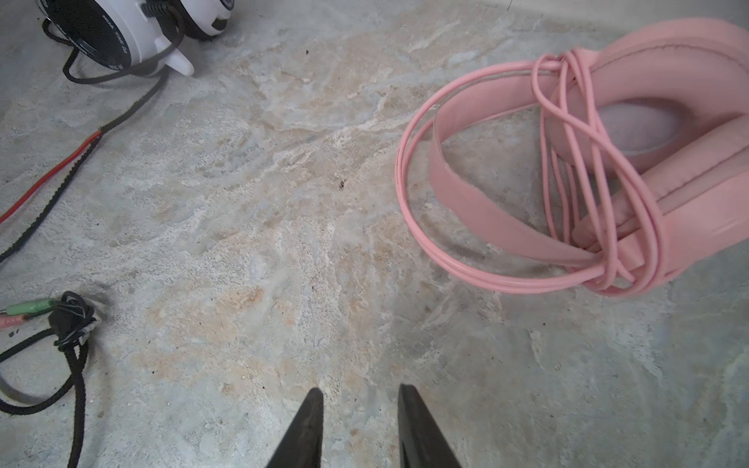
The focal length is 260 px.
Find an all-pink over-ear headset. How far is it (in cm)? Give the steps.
Pixel: (661, 61)
Endpoints: (572, 50), (572, 286)
Apparent span = 286 - 50 = 236 px
Actual span ≈ 15.6 cm
Depth = focal length * actual span / apparent span = 260 * 15.6 / 236 = 17.2 cm
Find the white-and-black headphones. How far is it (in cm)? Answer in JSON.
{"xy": [128, 34], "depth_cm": 23.4}
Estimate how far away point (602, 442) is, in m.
0.170
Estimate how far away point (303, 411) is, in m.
0.081
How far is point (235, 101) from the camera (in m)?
0.273
